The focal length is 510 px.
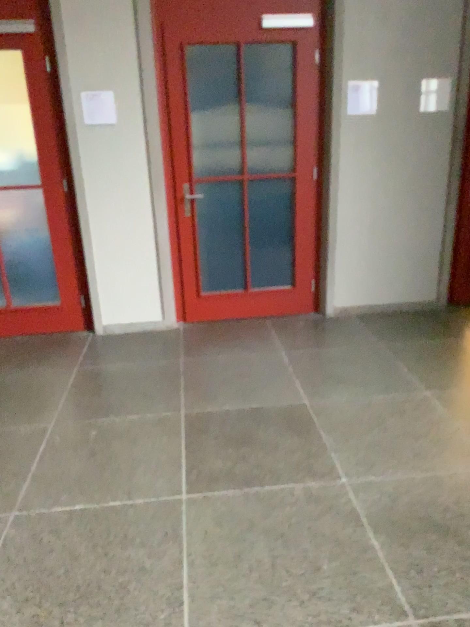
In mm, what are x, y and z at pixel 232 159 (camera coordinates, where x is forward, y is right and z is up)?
(3746, -11, 1080)

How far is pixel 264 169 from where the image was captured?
3.79 m

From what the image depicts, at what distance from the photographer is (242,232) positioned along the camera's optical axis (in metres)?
3.91

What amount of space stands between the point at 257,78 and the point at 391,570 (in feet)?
10.3

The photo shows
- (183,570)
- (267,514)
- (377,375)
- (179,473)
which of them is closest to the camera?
(183,570)

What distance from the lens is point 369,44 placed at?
3.53 m

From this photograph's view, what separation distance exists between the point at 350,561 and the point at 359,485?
42 centimetres

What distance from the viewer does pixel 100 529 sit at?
1.97 m

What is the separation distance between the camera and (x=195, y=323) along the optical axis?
4.08 m

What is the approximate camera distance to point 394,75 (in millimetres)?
3615

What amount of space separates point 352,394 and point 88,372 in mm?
1669

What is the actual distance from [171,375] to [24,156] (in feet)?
6.13

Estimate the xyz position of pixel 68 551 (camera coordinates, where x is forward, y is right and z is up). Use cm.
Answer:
(187, -60, -89)

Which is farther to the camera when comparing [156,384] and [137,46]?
[137,46]

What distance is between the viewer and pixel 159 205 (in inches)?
146

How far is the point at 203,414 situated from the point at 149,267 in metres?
1.46

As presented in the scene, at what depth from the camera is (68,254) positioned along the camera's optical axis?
381 cm

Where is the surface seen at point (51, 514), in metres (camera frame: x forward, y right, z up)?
(2.05, -0.73, -0.83)

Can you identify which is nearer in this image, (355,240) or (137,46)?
(137,46)

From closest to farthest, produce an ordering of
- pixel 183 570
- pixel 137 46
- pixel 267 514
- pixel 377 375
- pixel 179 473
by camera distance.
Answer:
1. pixel 183 570
2. pixel 267 514
3. pixel 179 473
4. pixel 377 375
5. pixel 137 46

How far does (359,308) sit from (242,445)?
2.04 m

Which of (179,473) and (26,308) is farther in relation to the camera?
(26,308)

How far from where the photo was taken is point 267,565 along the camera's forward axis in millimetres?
1771
